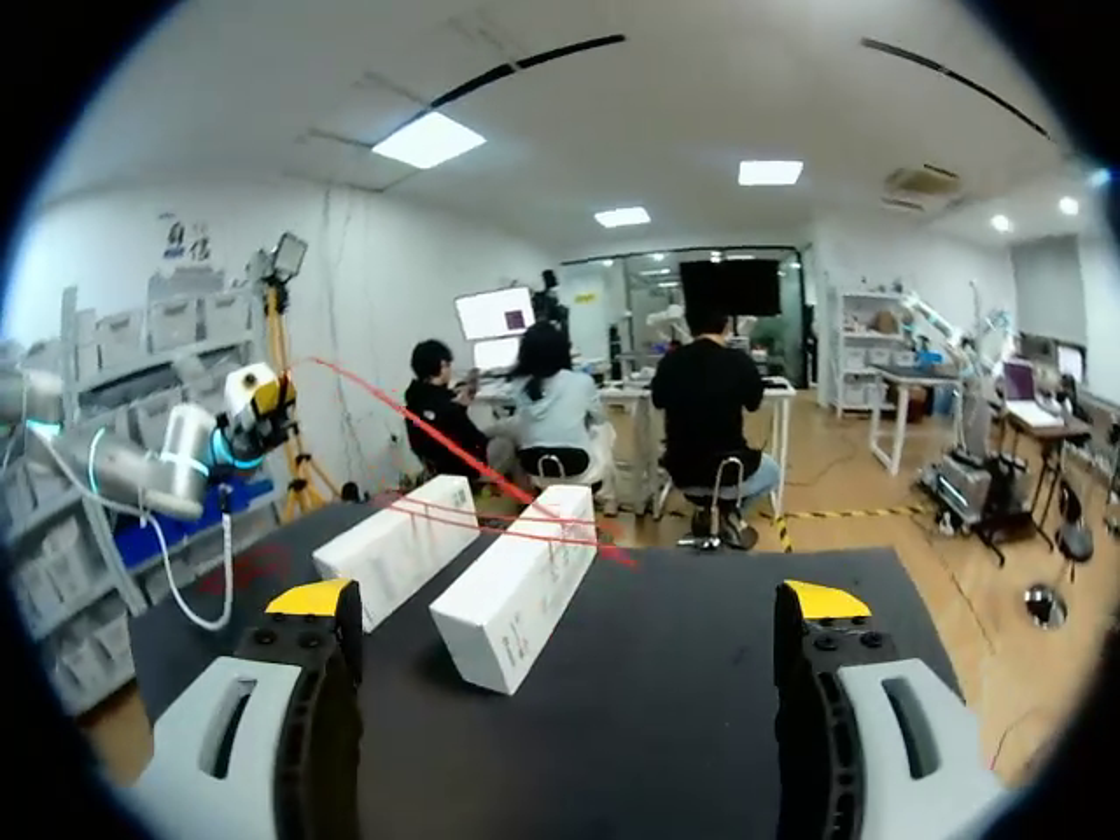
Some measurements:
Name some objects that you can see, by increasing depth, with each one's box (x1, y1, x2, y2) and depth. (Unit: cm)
- white rectangular box: [430, 485, 595, 695], 28.4 cm
- white rectangular box: [313, 476, 478, 632], 43.1 cm
- black chair: [516, 446, 602, 494], 154.2 cm
- yellow tripod: [264, 280, 340, 523], 159.3 cm
- office stool: [677, 457, 758, 551], 169.2 cm
- black monitor: [681, 259, 782, 317], 190.3 cm
- white computer monitor: [455, 287, 534, 341], 257.9 cm
- white computer monitor: [472, 336, 520, 371], 276.2 cm
- white shelving unit: [828, 289, 910, 416], 334.2 cm

